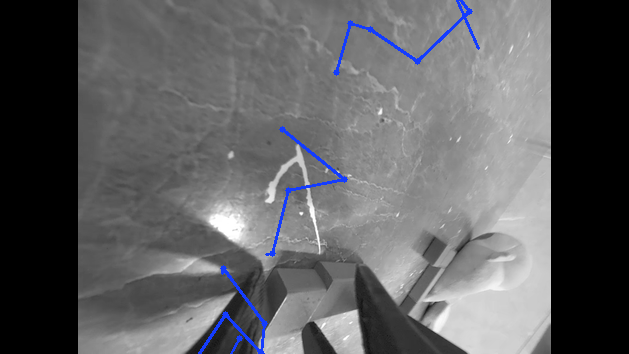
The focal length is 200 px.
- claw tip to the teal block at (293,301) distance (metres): 0.010
